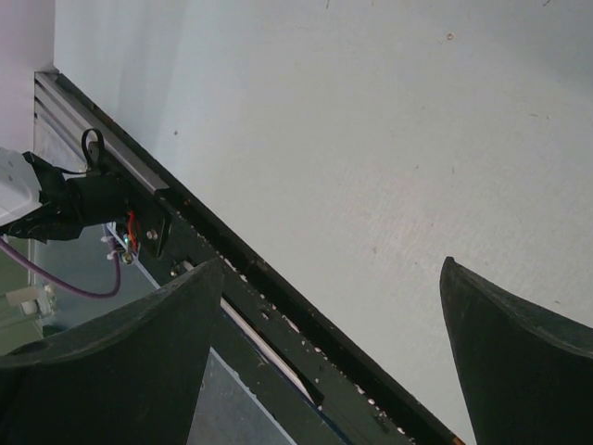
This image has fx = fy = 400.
How far is point 220,164 located from point 468,109 in millimetres? Roughly is fine.
Answer: The distance of point 220,164 from point 468,109 is about 258 mm.
How far is point 30,101 located from point 574,221 in millimetres? Roughly is fine.
Answer: As the crow flies, point 30,101 to point 574,221 is 812 mm.
how far between point 346,89 and point 577,238
[millimetres] Roughly is fine.
Answer: Point 346,89 and point 577,238 are 191 mm apart.
What's the range from the camera to point 220,164 in millimetres? Roughly is fine.
Answer: The distance between the lens and point 220,164 is 425 mm.
